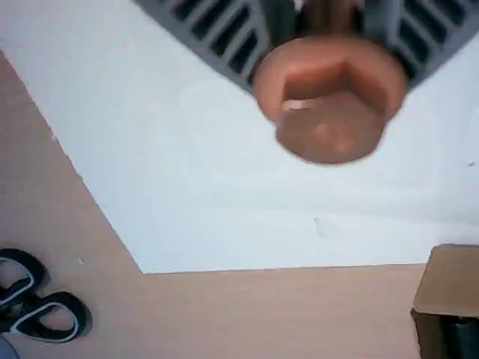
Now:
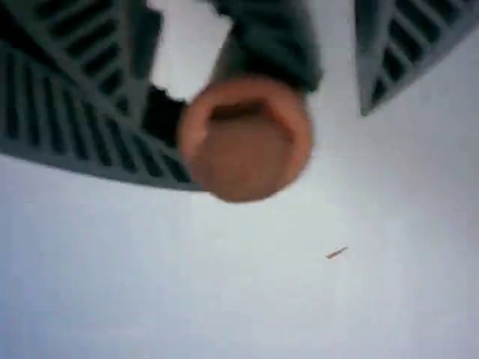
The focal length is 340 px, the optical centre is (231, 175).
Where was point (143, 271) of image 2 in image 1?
out of view
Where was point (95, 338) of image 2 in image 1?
out of view
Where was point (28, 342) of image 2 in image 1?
out of view
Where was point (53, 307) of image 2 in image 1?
out of view
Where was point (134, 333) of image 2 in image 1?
out of view
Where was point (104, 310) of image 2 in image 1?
out of view
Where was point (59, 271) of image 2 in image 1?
out of view
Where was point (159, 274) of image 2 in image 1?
out of view
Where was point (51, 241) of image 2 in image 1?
out of view
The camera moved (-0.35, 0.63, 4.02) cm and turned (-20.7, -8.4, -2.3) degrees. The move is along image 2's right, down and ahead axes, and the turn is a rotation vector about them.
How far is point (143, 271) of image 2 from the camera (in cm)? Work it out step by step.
In image 1: out of view, so can't triangulate
Depth ≈ 18.9 cm
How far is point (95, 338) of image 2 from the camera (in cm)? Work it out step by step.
In image 1: out of view, so can't triangulate
Depth ≈ 17.7 cm
